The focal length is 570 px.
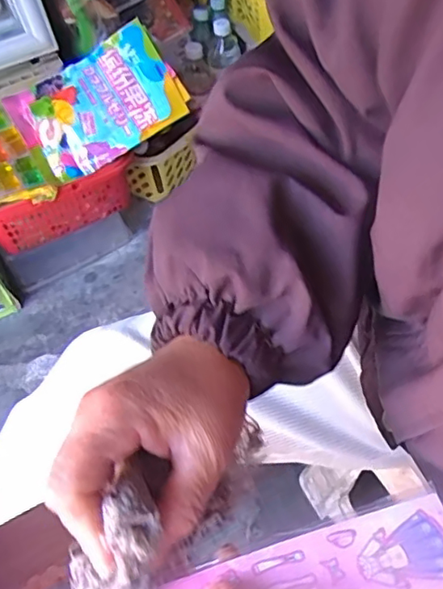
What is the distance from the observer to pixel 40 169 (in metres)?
0.896

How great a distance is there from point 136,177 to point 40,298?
0.881 ft

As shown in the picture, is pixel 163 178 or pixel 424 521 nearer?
pixel 424 521

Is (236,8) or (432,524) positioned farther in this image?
(236,8)

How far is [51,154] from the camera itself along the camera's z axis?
2.933ft

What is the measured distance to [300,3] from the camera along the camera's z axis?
12.13 inches

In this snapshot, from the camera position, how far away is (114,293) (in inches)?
38.35

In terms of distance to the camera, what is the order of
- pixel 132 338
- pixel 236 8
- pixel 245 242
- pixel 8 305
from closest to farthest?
1. pixel 245 242
2. pixel 132 338
3. pixel 8 305
4. pixel 236 8

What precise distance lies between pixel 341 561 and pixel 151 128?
746 mm

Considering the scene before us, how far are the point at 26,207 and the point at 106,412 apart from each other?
68.7cm

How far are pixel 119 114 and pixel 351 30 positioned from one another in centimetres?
65.5

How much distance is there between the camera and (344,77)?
282 mm

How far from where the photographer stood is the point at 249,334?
0.284m

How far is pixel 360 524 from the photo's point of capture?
0.247 metres

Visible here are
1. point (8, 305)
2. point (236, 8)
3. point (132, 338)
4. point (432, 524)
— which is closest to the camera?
point (432, 524)

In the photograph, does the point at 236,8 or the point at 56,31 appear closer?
the point at 56,31

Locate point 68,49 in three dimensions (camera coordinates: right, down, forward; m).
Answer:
(-0.246, -0.398, 0.979)

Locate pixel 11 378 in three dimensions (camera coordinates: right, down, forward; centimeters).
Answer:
(-32.8, 13.5, 92.3)

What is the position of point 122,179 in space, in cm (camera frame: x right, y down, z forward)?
(-15.5, -18.1, 93.4)

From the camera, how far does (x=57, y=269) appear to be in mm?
1014

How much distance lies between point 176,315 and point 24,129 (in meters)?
0.709

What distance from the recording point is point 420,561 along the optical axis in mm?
231

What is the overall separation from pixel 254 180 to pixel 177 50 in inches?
33.55
